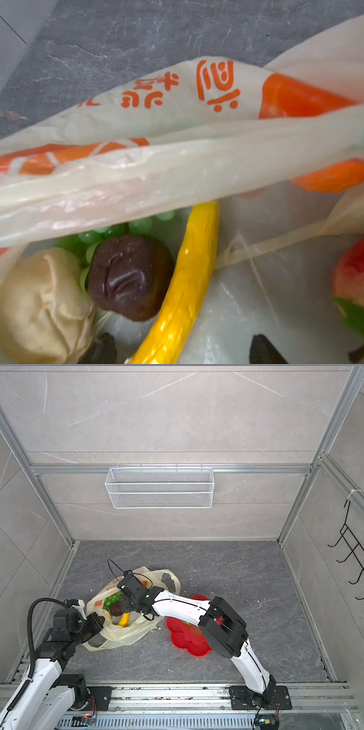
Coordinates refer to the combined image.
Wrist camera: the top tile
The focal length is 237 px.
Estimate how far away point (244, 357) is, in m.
0.17
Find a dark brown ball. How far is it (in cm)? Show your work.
Position in the image: (129, 276)
Edge pixels: (91, 260), (168, 288)
Size in pixels = sqrt((168 - 91)**2 + (288 - 260)**2) = 82 px
True size ~ 5.3 cm
Distance = focal length * true size / size in pixels = 237 * 5.3 / 82 = 15.3 cm
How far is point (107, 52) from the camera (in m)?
0.27
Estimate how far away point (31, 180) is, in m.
0.08
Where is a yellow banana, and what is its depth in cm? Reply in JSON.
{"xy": [189, 276], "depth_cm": 15.2}
